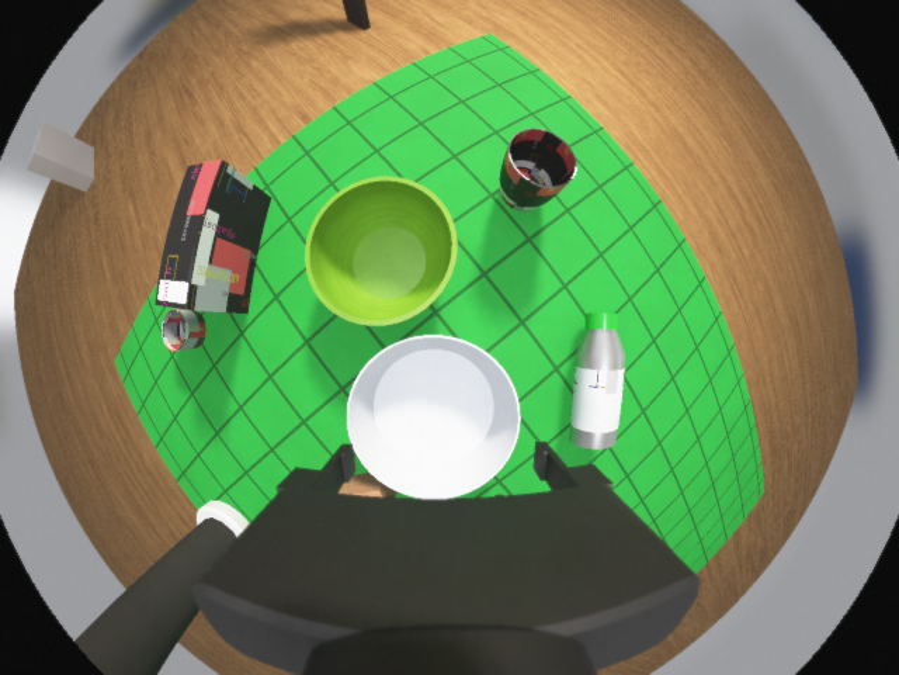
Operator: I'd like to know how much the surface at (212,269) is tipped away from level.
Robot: 90 degrees.
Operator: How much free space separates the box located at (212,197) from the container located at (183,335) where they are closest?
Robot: 2.2 cm.
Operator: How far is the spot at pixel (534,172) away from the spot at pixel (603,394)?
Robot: 20.4 cm.
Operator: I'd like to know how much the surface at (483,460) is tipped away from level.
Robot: 74 degrees.
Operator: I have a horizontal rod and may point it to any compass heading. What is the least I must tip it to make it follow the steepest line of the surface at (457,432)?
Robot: 0 degrees.
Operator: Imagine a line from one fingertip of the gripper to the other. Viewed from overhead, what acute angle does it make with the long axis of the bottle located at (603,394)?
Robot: 88 degrees.
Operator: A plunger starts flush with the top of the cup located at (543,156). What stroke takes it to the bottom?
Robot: 6.1 cm.
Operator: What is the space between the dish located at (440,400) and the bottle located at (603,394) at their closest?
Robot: 5.8 cm.
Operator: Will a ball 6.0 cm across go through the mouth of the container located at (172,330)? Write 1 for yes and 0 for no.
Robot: 0
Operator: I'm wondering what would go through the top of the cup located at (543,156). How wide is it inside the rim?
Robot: 5.2 cm.
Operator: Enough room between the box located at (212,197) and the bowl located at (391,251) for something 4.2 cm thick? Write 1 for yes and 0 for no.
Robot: 1
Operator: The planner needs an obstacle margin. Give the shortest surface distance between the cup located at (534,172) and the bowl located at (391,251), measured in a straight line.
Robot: 5.5 cm.
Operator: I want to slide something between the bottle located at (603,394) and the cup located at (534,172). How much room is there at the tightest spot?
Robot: 9.9 cm.
